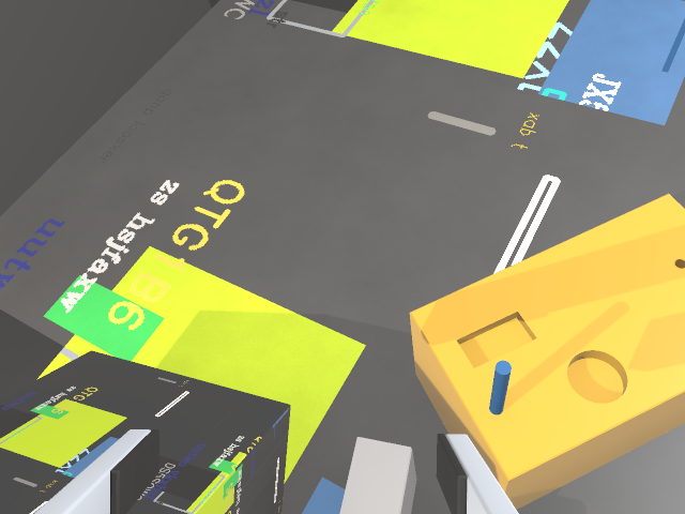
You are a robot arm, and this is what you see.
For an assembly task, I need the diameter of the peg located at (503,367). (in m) 0.005 m.
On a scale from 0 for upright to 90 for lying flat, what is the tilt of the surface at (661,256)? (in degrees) 90 degrees.
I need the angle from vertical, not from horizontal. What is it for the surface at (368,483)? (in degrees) 90 degrees.
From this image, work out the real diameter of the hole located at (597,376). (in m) 0.019 m.
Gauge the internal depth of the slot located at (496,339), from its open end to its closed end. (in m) 0.005 m.
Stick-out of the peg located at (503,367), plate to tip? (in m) 0.033 m.
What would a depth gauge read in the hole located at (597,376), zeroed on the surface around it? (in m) 0.006 m.
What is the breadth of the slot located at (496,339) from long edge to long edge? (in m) 0.012 m.
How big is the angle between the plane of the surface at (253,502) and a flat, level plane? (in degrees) 90 degrees.
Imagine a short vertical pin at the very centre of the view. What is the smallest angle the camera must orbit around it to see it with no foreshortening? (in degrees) 55 degrees.
